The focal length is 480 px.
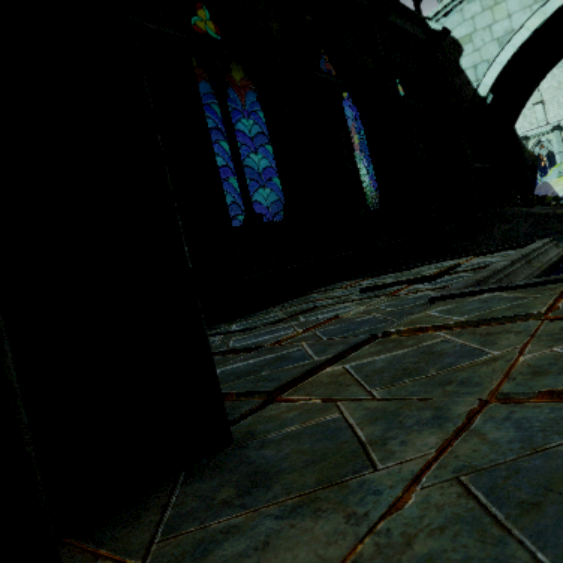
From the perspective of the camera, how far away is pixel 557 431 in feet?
3.19

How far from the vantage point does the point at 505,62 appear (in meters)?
11.9

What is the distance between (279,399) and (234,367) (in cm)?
75

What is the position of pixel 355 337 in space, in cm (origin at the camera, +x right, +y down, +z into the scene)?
(39, 28, 242)

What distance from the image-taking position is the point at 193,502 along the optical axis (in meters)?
1.15

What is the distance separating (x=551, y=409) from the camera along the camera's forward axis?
3.59ft

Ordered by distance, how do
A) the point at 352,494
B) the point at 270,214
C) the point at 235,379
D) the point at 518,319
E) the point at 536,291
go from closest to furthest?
the point at 352,494 < the point at 518,319 < the point at 235,379 < the point at 536,291 < the point at 270,214

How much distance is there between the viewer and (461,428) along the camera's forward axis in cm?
112

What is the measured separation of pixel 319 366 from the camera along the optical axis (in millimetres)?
2026

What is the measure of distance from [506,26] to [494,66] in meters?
1.03

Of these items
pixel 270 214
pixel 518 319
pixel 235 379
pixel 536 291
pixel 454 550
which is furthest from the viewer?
pixel 270 214

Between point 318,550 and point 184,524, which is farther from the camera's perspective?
point 184,524

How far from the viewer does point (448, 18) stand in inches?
501

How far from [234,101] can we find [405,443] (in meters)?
18.6

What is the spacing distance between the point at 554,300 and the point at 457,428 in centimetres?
129

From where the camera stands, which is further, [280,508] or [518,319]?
[518,319]

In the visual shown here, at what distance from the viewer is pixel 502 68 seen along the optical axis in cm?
1200

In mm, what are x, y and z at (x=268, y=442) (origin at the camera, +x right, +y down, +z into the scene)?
(-26, 448, 1389)

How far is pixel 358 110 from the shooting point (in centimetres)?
1024

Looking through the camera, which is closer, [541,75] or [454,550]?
[454,550]

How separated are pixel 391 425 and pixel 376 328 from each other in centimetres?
144

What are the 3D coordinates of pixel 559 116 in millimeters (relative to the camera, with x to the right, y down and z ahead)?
(26904, -16019, 42507)

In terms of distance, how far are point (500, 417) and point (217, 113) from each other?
19.3m
